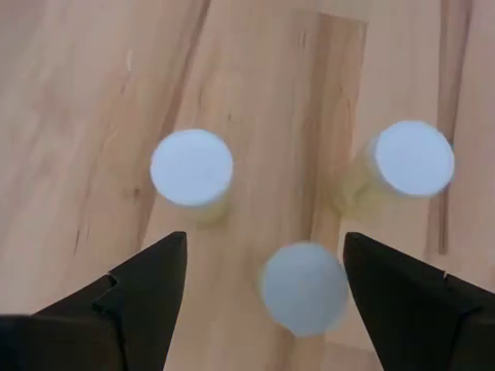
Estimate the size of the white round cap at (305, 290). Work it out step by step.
Real size: about 2.6 cm
Edges: (279, 250), (330, 327)
Apparent size = sqrt((330 - 279)^2 + (327 - 250)^2) = 92 px
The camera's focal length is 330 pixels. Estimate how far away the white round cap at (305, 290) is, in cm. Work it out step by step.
Distance = focal length * real size / apparent size = 330 * 2.6 / 92 = 9.3 cm
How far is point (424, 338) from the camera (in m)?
0.07
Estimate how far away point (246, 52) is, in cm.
18.7
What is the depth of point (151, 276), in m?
0.07
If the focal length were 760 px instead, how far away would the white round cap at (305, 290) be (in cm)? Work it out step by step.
Distance = focal length * real size / apparent size = 760 * 2.6 / 92 = 21.5 cm
